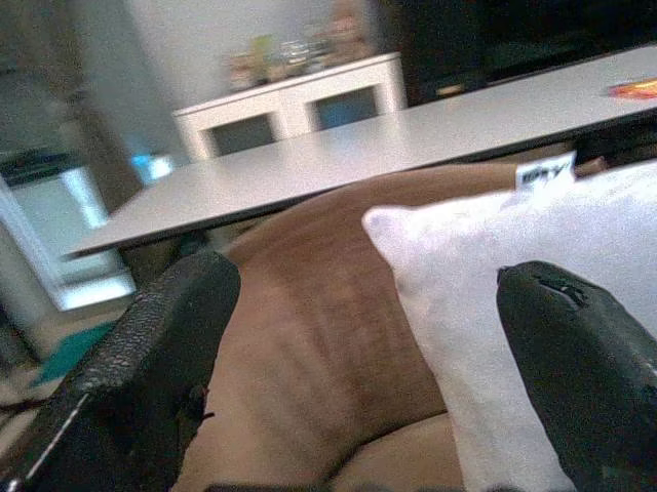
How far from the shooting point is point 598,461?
0.226 feet

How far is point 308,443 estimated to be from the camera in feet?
1.908

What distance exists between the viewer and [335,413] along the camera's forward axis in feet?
2.045

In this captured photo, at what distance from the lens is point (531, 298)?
0.087m

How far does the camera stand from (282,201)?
79.0 cm

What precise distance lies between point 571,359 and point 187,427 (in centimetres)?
6.9

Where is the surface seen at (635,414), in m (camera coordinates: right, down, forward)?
(0.045, 0.025, 0.062)

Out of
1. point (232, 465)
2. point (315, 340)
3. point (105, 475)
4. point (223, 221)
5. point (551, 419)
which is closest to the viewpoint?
point (105, 475)

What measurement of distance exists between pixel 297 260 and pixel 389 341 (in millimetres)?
190

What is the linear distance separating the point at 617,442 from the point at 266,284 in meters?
0.565

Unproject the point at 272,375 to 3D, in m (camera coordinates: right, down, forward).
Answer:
(-0.083, 0.175, 0.561)

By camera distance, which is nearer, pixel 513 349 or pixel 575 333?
pixel 575 333

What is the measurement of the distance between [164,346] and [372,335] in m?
0.596

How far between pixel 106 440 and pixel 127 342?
0.014 meters

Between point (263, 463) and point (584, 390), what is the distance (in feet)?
1.698

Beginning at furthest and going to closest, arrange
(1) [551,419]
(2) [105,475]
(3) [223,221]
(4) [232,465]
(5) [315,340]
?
(3) [223,221], (5) [315,340], (4) [232,465], (1) [551,419], (2) [105,475]

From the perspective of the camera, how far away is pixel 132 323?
0.219 feet

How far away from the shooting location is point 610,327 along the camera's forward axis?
0.069m

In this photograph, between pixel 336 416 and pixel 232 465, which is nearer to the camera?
pixel 232 465

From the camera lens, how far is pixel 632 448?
0.206 feet

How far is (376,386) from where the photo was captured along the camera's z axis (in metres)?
0.650

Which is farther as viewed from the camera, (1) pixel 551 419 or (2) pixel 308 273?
(2) pixel 308 273

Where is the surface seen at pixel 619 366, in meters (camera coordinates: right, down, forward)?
(0.044, 0.018, 0.064)
